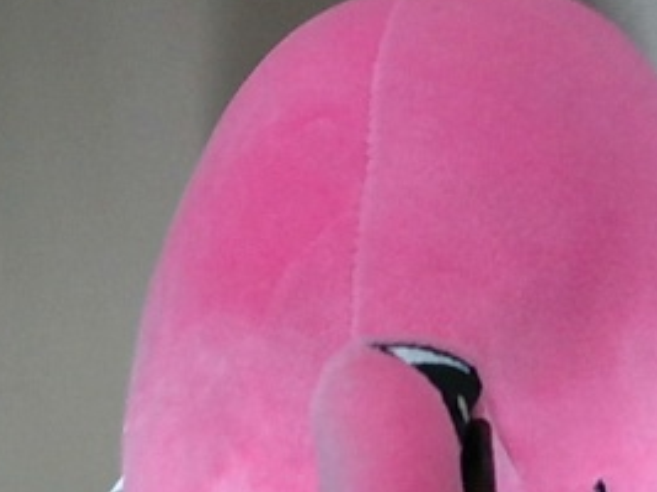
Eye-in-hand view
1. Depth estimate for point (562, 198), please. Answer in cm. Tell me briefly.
Roughly 18 cm from the viewpoint.
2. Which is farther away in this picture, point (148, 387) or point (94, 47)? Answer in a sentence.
I think point (94, 47).
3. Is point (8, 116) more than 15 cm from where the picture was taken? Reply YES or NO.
YES.
